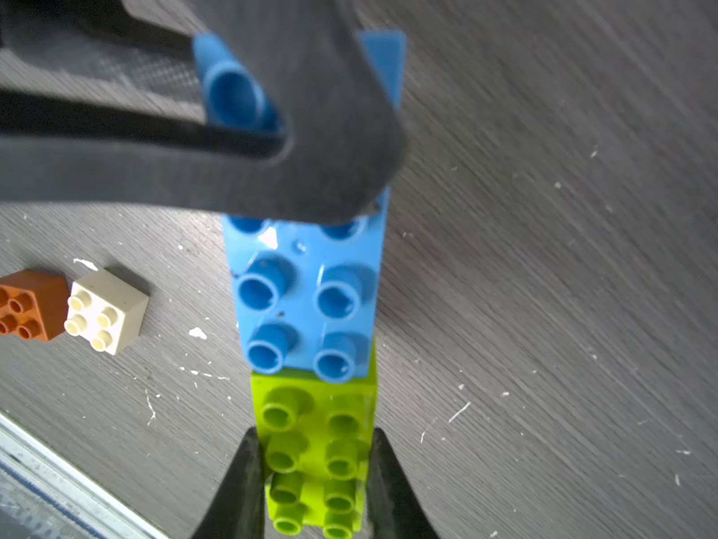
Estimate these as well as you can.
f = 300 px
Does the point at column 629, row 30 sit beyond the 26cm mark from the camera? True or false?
False
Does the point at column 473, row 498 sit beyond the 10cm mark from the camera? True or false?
True
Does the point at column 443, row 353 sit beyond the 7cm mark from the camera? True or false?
True
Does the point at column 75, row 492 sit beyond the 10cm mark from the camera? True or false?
True
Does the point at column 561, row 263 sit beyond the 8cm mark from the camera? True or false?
True
